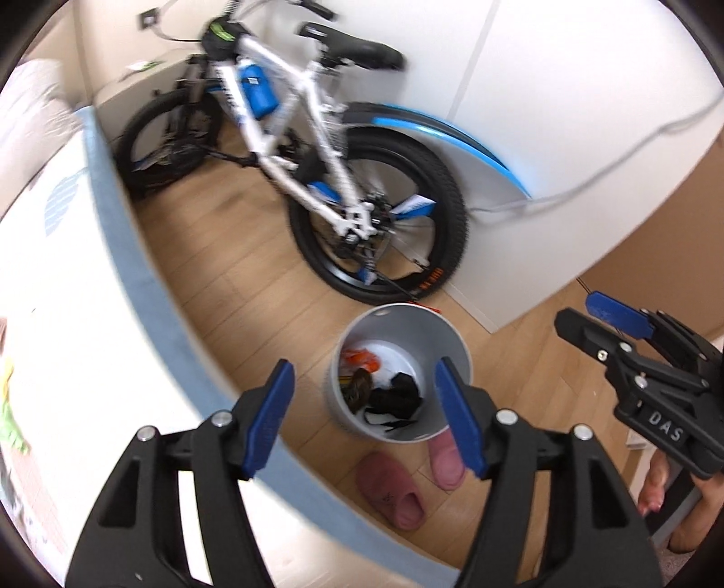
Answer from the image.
Tell me the distance from the viewpoint to the spot at x=394, y=168. Measure in centimeters. Roughly is fine. Tell me briefly.

Close to 55 centimetres.

Camera-to-spot at x=434, y=179 range (centimeters)? Roughly is fine. Answer in a sentence.

It's roughly 48 centimetres from the lens.

What's the camera's distance to the spot at x=477, y=231 (centimeters)? Roughly is fine. Answer in a sentence.

Its depth is about 58 centimetres.

